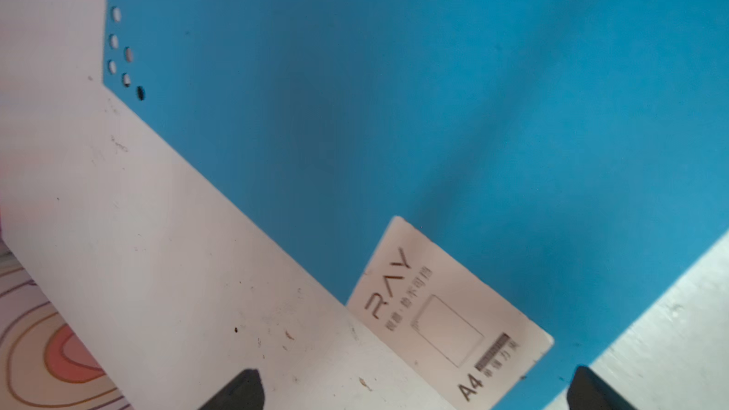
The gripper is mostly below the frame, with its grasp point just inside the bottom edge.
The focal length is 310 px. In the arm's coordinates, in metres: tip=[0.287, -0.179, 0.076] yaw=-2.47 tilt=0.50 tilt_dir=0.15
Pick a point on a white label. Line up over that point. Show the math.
White label: pixel (492, 335)
Where the gripper would land: (462, 299)
Offset right in the picture: about 0.015 m
Offset up in the picture: about -0.015 m
Picture right, in the arm's axes = (cos(yaw), sin(yaw)) = (cos(-2.47), sin(-2.47)) = (-0.783, -0.622)
Picture up, in the arm's axes = (-sin(yaw), cos(yaw)) = (0.622, -0.783)
Move = offset right * picture right + offset up * picture up = 0.015 * (-0.783, -0.622) + (-0.015) * (0.622, -0.783) = (-0.021, 0.002) m
New position = tip + move = (0.287, -0.179) + (-0.021, 0.002) = (0.266, -0.177) m
Distance to move = sqrt((-0.021)^2 + 0.002^2) = 0.021 m
Lined up before moving (within 0.02 m)? 0.021 >= 0.02, so no
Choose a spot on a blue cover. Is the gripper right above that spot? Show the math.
Blue cover: pixel (565, 102)
Where the gripper would land: (462, 299)
Offset right in the picture: about 0.036 m
Offset up in the picture: about 0.082 m
Picture right, in the arm's axes = (cos(yaw), sin(yaw)) = (cos(-2.47), sin(-2.47)) = (-0.783, -0.622)
Picture up, in the arm's axes = (-sin(yaw), cos(yaw)) = (0.622, -0.783)
Move = offset right * picture right + offset up * picture up = 0.036 * (-0.783, -0.622) + 0.082 * (0.622, -0.783) = (0.023, -0.087) m
New position = tip + move = (0.287, -0.179) + (0.023, -0.087) = (0.310, -0.266) m
Distance to move = sqrt(0.023^2 + (-0.087)^2) = 0.090 m
Lined up (within 0.02 m)? 0.090 >= 0.02, so no
